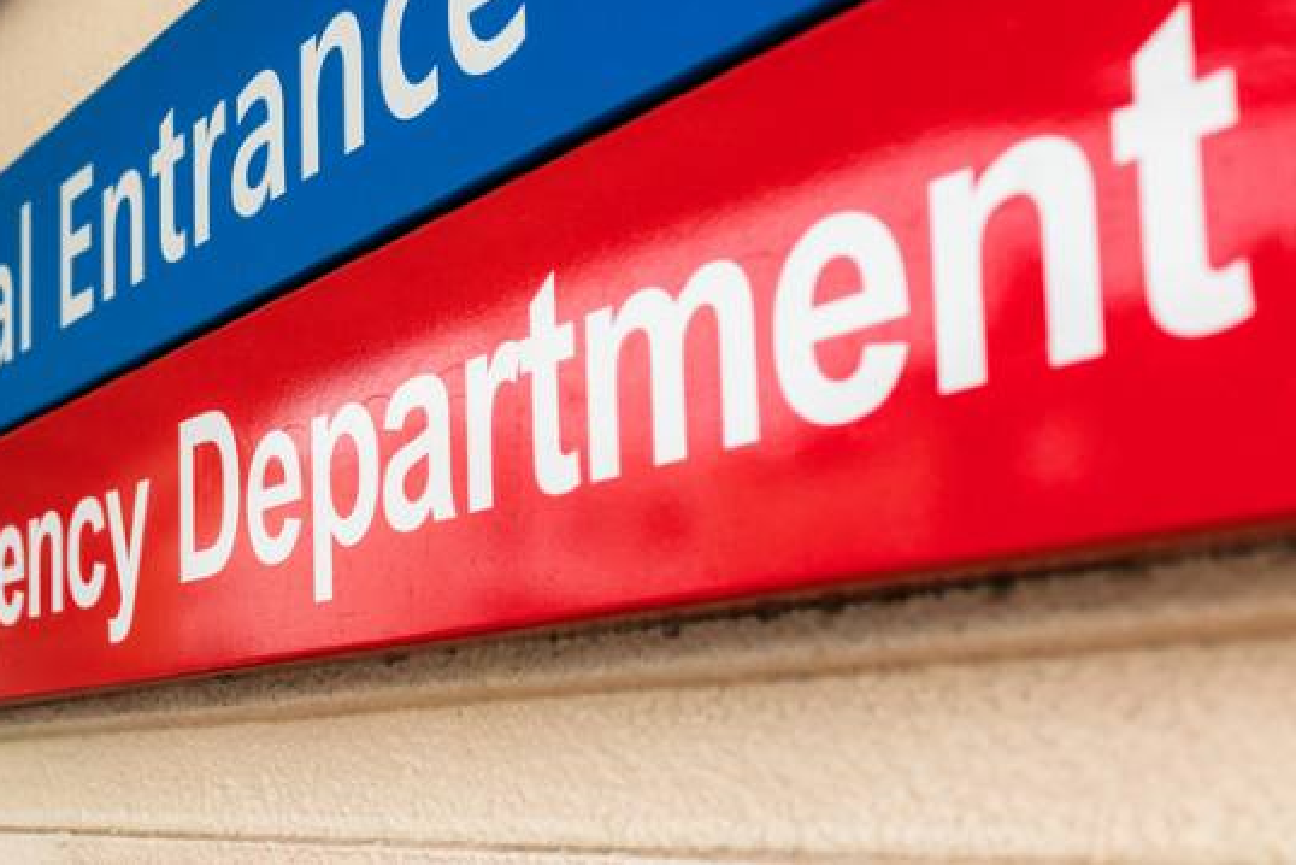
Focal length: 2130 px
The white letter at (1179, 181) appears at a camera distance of 0.777 m.
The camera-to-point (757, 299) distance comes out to 0.884 m.
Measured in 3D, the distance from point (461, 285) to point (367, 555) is 0.144 m.
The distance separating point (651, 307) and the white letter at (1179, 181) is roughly 0.238 m.
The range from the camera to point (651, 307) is 0.923 m.
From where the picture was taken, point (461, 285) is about 1.013 m away.
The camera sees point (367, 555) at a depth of 1.047 m.
